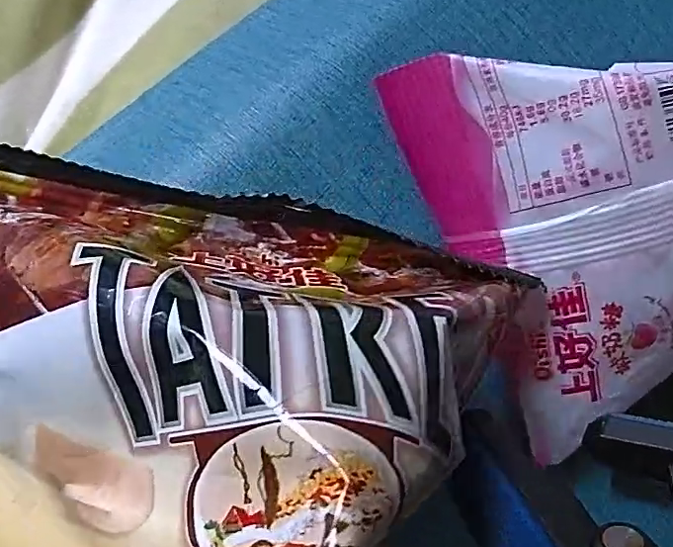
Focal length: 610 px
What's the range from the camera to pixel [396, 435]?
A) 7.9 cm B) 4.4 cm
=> A)
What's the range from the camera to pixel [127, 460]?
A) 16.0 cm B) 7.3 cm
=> B)
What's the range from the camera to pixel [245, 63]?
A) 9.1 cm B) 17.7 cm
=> B)
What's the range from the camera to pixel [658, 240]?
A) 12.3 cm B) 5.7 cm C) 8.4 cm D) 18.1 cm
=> A)
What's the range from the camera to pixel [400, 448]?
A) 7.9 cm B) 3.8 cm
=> A)
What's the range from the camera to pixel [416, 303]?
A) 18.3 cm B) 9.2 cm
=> B)
